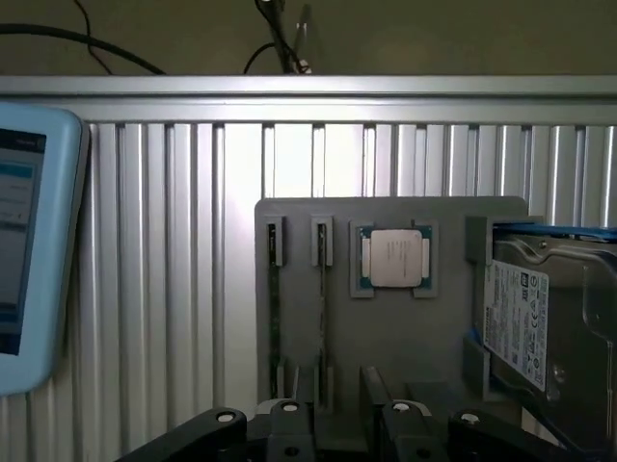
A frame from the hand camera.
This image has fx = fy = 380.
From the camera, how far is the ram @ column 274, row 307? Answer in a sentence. As far as I can tell, the ram @ column 274, row 307 is 287 millimetres from the camera.
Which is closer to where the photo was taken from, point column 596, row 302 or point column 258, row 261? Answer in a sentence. Of point column 596, row 302 and point column 258, row 261, the camera is closer to point column 596, row 302.
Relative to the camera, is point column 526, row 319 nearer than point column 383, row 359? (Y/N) Y.
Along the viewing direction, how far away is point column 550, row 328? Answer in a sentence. The camera is separated from point column 550, row 328 by 188 millimetres.
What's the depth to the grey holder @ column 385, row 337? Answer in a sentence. The grey holder @ column 385, row 337 lies at roughly 294 millimetres from the camera.
